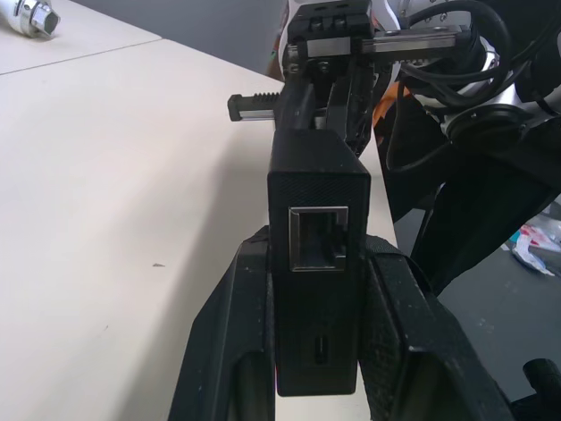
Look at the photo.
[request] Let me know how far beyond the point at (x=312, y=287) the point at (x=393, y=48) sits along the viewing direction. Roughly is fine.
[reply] around 0.08 m
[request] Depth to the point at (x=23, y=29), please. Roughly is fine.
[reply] around 0.35 m
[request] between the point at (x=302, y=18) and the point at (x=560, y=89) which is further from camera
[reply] the point at (x=560, y=89)
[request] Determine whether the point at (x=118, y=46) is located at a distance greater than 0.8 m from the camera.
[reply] no
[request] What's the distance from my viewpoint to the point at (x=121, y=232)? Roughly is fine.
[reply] around 0.20 m
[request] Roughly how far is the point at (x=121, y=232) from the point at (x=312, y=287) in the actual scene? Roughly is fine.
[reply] around 0.16 m
